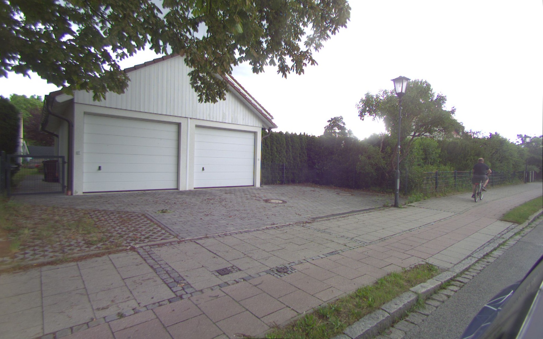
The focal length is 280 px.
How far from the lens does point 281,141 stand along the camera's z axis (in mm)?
14832

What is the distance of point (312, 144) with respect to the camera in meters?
16.1

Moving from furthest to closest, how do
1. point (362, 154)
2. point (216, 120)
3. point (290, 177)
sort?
1. point (290, 177)
2. point (362, 154)
3. point (216, 120)

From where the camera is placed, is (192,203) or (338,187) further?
(338,187)

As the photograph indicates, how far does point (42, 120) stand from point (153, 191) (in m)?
6.83

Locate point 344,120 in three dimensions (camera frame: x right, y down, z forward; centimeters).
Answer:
(1459, -845, 5349)

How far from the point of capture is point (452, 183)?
13331 mm

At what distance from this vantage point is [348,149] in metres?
14.5

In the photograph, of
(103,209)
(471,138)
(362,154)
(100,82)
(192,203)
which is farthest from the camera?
(471,138)

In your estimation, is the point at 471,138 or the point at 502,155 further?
the point at 502,155

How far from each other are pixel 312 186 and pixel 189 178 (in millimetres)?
6254

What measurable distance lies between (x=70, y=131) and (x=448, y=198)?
13346mm

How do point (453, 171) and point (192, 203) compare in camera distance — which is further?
point (453, 171)

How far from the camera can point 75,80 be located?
4.90 metres

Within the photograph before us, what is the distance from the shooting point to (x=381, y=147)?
13940mm

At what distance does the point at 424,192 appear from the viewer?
11533 mm

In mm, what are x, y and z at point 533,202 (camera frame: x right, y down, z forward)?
(9916, 1309, 10479)

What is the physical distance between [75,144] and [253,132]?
6.34m

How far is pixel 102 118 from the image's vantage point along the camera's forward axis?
8.37 meters

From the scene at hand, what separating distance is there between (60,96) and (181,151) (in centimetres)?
363

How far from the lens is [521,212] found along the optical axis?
8.34 meters

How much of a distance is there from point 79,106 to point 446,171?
16.0 m

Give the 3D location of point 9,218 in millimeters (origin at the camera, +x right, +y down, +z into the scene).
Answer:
(-4664, 906, 5072)
